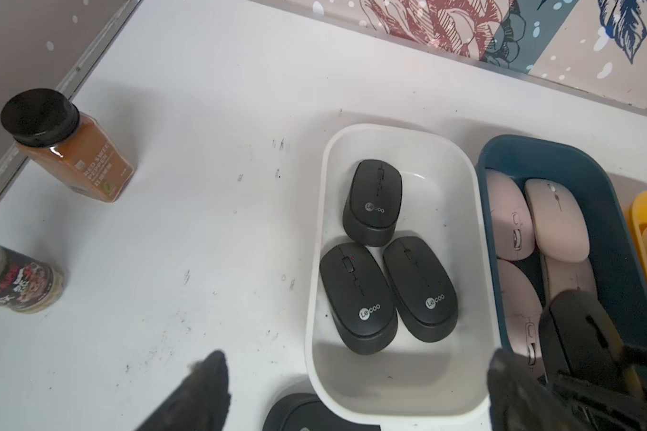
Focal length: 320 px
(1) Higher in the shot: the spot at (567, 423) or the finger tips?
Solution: the finger tips
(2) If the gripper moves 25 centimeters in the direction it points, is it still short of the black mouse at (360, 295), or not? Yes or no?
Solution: no
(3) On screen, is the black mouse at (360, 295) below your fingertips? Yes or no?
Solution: no
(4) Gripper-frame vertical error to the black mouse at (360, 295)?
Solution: down 13.1 centimeters
